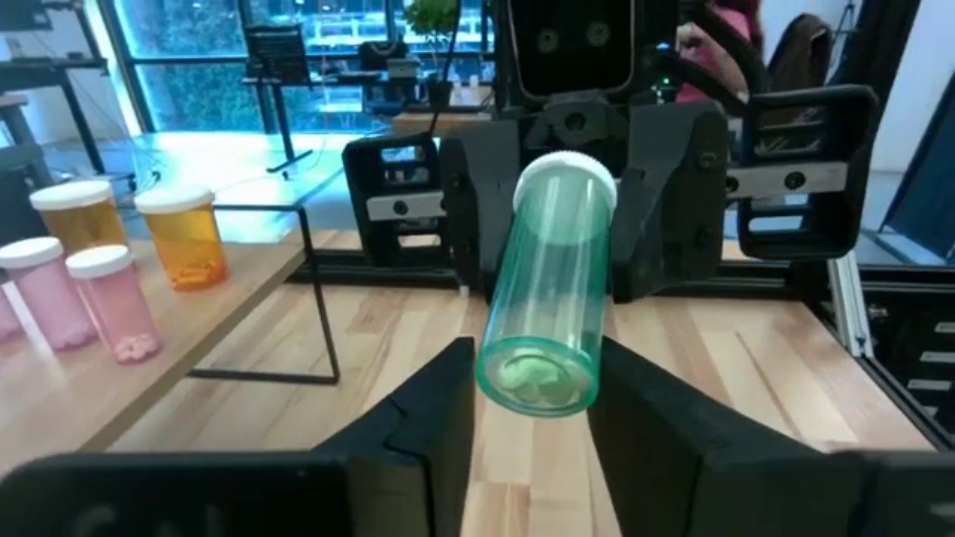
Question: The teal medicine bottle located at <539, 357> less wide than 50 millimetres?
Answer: yes

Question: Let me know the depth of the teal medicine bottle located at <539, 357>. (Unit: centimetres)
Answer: The teal medicine bottle located at <539, 357> sits about 8.8 centimetres away.

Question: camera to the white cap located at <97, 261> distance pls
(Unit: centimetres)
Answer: Somewhere near 24.5 centimetres.

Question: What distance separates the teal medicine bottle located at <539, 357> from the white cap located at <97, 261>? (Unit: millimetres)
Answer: They're about 261 millimetres apart.

